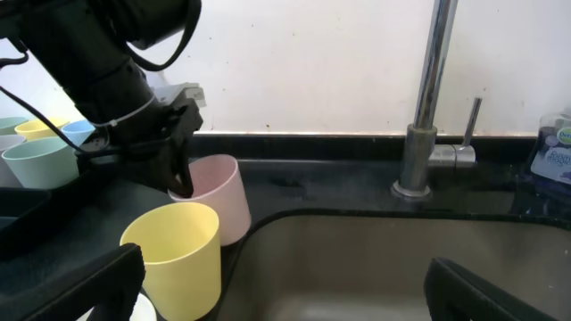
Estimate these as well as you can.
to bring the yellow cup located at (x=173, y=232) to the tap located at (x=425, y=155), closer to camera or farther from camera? farther
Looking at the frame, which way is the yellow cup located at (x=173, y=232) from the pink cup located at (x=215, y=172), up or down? down
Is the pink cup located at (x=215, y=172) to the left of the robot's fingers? Yep.
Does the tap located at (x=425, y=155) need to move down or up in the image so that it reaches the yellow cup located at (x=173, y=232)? down
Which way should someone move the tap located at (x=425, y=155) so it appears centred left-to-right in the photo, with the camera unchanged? left
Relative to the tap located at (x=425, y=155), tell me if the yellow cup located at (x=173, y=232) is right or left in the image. left
